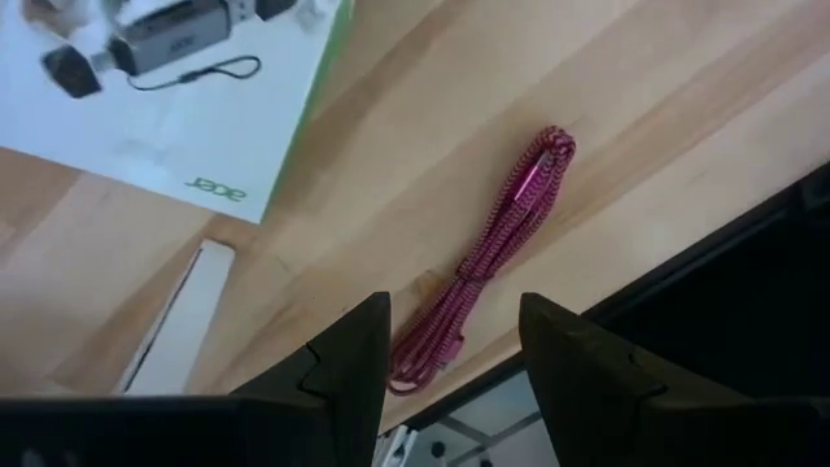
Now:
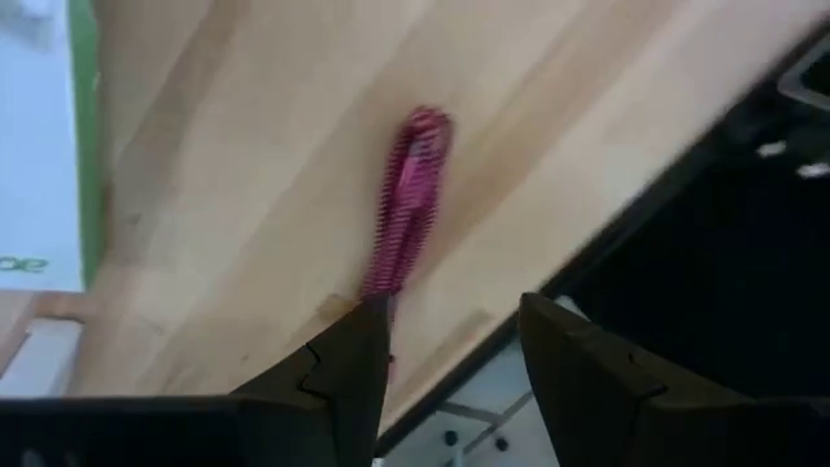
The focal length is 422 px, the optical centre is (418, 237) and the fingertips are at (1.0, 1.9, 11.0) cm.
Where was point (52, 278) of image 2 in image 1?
[243, 207]
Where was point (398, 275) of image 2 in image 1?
[495, 264]
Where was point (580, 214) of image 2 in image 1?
[637, 255]
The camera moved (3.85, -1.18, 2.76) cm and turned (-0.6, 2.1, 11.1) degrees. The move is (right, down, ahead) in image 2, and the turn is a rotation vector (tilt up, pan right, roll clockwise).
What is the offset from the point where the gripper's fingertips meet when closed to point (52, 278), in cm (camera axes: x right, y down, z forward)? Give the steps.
In image 1: (243, 207)
Lens distortion: small
Corrected for the turn = (243, 207) rotated by (0.6, -2.1, -11.1) degrees = (222, 238)
Disparity in x = 222 - 52 = 170 px
Pixels from centre = 222 - 418 = -196 px
Depth = (focal length · move right - pixels from centre · move ahead) / disparity = (422 · 3.85 - (-196) · 2.76) / 170 = (1624.7 - (-540.96)) / 170 = 2165.66 / 170 = 12.7 cm
Right of the camera ≈ -11.2 cm
Down from the camera ≈ 1.2 cm
Offset = (right, down, depth) - fingertips = (-11.2, 1.2, 12.7) - (1.0, 1.9, 11.0) = (-12.2, -0.7, 1.7) cm
Between the fingers? no
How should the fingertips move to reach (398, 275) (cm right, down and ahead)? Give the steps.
In image 1: (495, 264)
Lens distortion: small
Corrected for the turn = (495, 264) rotated by (0.6, -2.1, -11.1) degrees = (482, 246)
Disparity in x = 482 - 398 = 84 px
Pixels from centre = 482 - 418 = 64 px
Depth = (focal length · move right - pixels from centre · move ahead) / disparity = (422 · 3.85 - 64 · 2.76) / 84 = (1624.7 - 176.64) / 84 = 1448.06 / 84 = 17.2 cm
Right of the camera = (x - centre x) · depth / focal length = (398 - 418) · 17.2 / 422 = -0.8 cm
Down from the camera = (y - centre y) · depth / focal length = (275 - 237) · 17.2 / 422 = 1.5 cm
Offset = (right, down, depth) - fingertips = (-0.8, 1.5, 17.2) - (1.0, 1.9, 11.0) = (-1.8, -0.4, 6.2) cm
Between the fingers? no
